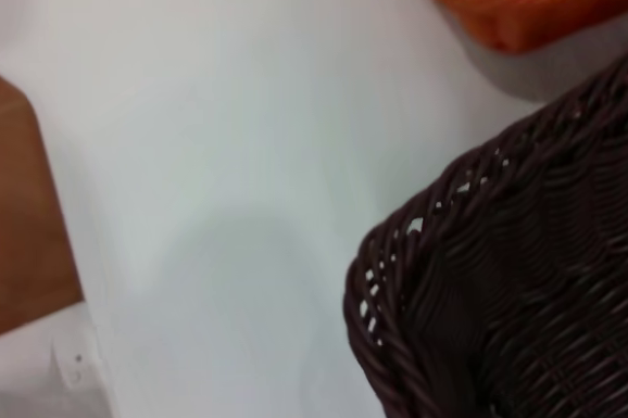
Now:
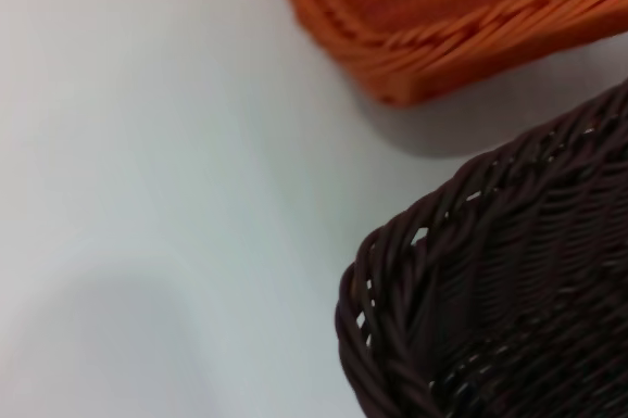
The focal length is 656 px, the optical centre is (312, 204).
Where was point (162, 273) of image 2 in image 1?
[289, 219]
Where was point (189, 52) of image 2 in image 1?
[310, 15]
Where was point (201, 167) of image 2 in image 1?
[323, 121]
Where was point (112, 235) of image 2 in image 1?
[244, 185]
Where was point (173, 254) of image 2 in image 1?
[298, 202]
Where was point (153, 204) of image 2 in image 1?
[280, 156]
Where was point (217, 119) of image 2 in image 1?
[337, 76]
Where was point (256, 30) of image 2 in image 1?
out of view
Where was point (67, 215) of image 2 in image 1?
[205, 168]
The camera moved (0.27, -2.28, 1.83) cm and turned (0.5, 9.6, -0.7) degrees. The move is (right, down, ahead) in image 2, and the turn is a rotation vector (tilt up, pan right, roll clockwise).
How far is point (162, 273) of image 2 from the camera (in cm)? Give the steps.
In image 1: (289, 219)
Lens distortion: small
Without the rotation = (289, 219) rotated by (-0.5, -9.6, 0.7) degrees = (177, 224)
Shift in y = 224 - 273 = -49 px
Pixels from centre = 224 - 204 = 20 px
Depth = (focal length × move down - pixels from centre × move ahead) / shift = (656 × (-2.28) - 20 × 1.83) / (-49) = (-1495.68 - 36.6) / (-49) = -1532.28 / (-49) = 31.3 cm
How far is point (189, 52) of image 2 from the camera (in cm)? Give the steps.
In image 1: (310, 15)
Lens distortion: small
Without the rotation = (310, 15) rotated by (-0.5, -9.6, 0.7) degrees = (201, 18)
Shift in y = 18 - 52 = -34 px
Pixels from centre = 18 - 204 = -186 px
Depth = (focal length × move down - pixels from centre × move ahead) / shift = (656 × (-2.28) - (-186) × 1.83) / (-34) = (-1495.68 - (-340.38)) / (-34) = -1155.3 / (-34) = 34.0 cm
